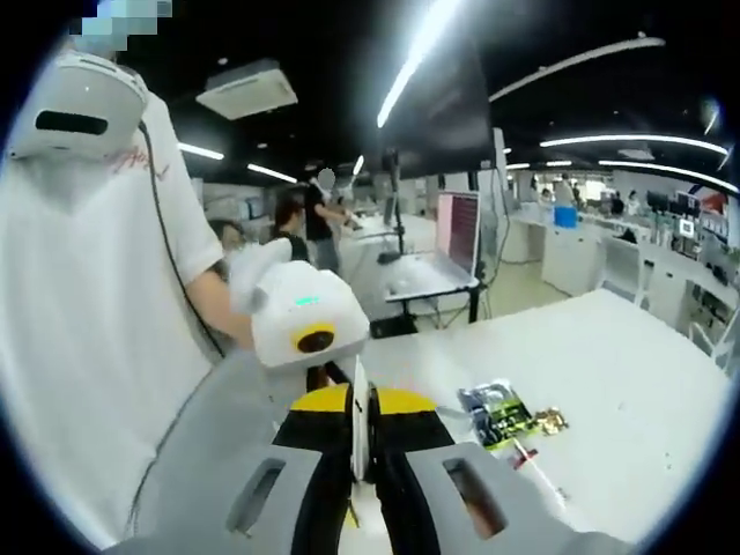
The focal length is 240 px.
(1) Depth estimate for pixel x=498, y=221, please.
Solution: 3.46 meters
(2) Does pixel x=213, y=171 or pixel x=341, y=318 sit farther from the camera?
Solution: Pixel x=213, y=171
(3) From the camera's point of view, which is nearer: pixel x=406, y=269 or pixel x=503, y=143?
Solution: Pixel x=406, y=269
(4) Estimate the distance that separates pixel x=503, y=143 and pixel x=341, y=318.
Solution: 5.33 meters
(5) Quick sanity check: pixel x=308, y=168 more than 3 meters out from the camera?
Solution: Yes
(6) What is the direct line distance between pixel x=500, y=216 and pixel x=213, y=171?
Solution: 5.69 meters
(7) How far from the camera would you say pixel x=500, y=216 is?
Solution: 3.45 meters
